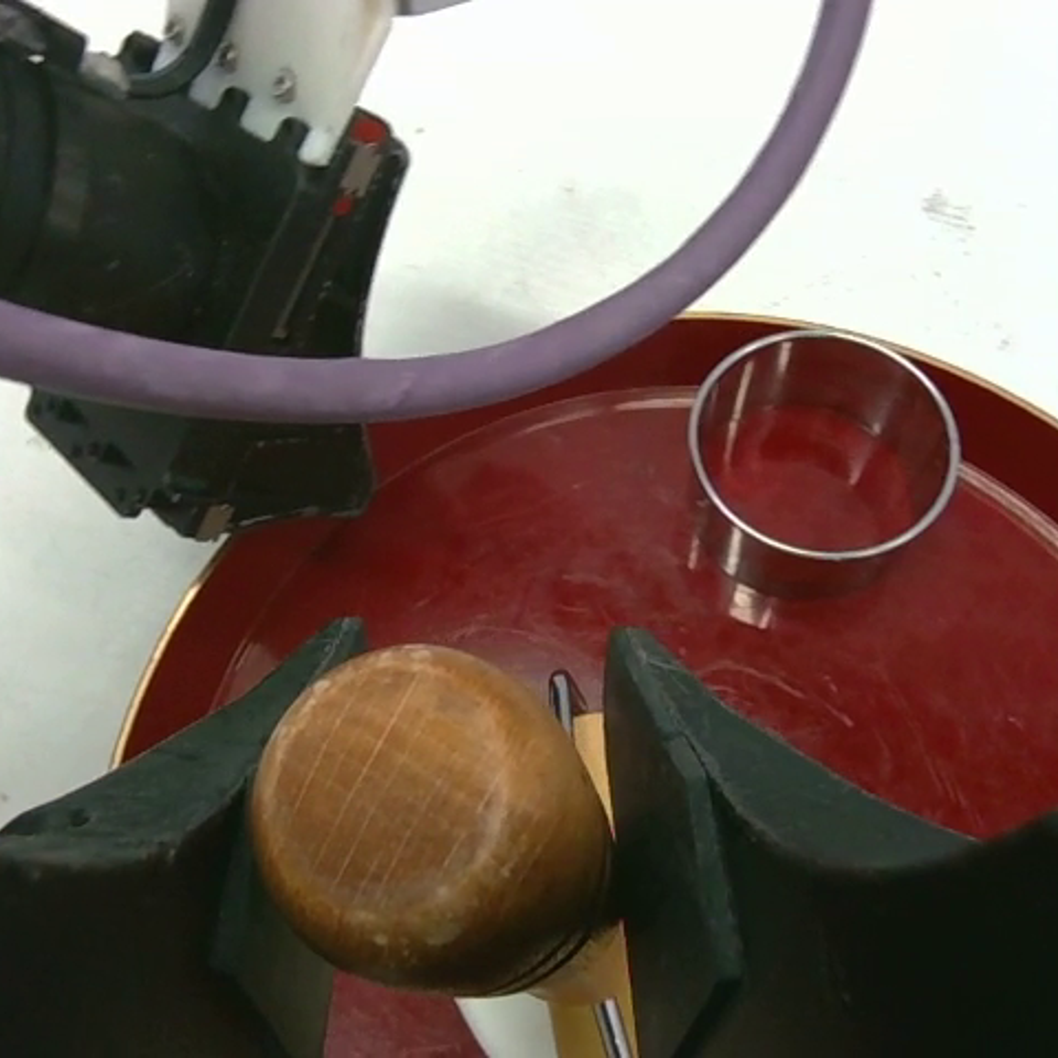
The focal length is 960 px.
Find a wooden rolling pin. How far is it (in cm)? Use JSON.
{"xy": [428, 816], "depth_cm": 7.9}
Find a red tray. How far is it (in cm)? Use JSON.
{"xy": [1056, 666], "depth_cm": 25.5}
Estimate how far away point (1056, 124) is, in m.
0.33
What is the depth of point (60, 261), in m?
0.16
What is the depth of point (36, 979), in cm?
5.0
